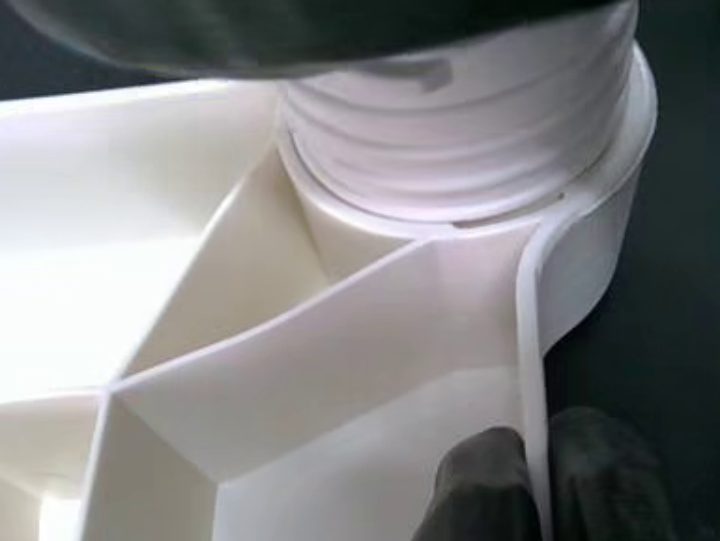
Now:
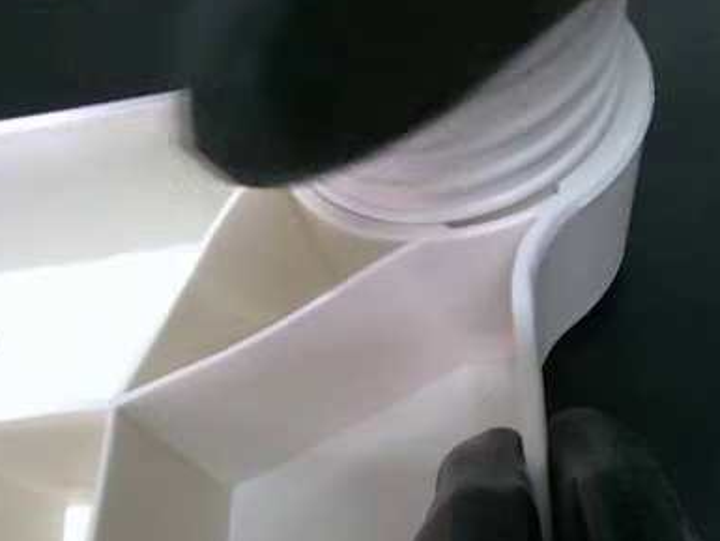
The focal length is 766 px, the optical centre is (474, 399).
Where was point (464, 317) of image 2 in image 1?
moved
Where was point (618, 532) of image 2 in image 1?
on the gripper
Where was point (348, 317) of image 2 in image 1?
moved
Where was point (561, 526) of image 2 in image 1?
on the gripper
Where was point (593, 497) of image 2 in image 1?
on the gripper
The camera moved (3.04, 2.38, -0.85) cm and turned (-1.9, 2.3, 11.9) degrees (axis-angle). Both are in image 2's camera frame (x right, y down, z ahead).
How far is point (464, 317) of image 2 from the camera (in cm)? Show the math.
Match in image 1: it moved, so can't triangulate
Estimated depth ≈ 12.7 cm
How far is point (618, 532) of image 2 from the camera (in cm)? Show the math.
Match in image 1: it moves with the camera, so can't triangulate
Estimated depth ≈ 6.8 cm
